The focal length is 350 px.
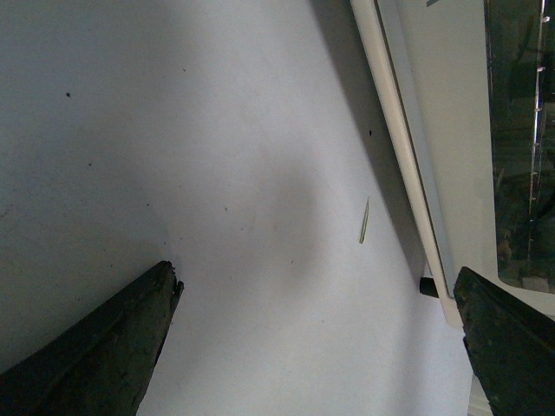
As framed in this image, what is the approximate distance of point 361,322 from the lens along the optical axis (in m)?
0.230

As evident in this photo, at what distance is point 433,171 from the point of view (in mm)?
177

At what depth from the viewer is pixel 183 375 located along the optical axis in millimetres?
109

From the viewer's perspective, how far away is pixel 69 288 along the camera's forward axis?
0.082 m

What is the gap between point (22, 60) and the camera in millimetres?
72

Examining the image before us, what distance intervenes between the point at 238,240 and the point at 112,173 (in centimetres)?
5.2

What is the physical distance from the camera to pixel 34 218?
7.6 centimetres

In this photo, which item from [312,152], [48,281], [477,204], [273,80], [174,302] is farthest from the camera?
[477,204]

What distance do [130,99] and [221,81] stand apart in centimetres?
3.5

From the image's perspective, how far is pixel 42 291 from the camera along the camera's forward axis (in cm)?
7.8

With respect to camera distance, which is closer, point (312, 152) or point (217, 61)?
point (217, 61)

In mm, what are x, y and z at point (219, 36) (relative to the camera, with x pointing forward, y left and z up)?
(114, 19, 59)

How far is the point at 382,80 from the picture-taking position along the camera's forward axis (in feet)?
0.467

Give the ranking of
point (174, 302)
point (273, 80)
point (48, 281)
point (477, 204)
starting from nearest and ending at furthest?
point (48, 281) → point (174, 302) → point (273, 80) → point (477, 204)

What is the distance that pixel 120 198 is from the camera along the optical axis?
0.091 metres

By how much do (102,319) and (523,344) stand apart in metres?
0.089

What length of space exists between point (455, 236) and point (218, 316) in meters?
0.159

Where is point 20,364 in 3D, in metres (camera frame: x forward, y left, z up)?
(0.062, 0.046, -0.027)

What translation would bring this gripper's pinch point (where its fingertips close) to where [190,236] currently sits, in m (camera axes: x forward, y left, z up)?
(0.007, 0.038, 0.011)

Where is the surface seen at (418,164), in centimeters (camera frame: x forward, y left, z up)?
(17.4, -7.1, 2.5)

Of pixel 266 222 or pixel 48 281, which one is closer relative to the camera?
pixel 48 281

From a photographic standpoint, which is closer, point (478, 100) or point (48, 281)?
point (48, 281)

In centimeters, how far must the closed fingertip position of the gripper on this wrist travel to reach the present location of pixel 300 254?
6.1

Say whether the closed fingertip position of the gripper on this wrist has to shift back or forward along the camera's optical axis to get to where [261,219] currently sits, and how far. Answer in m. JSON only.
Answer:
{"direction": "forward", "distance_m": 0.035}

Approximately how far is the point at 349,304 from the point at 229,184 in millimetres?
128

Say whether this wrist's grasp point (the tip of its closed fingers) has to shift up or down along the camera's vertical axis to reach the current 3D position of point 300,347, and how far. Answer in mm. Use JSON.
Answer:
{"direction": "down", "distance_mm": 47}
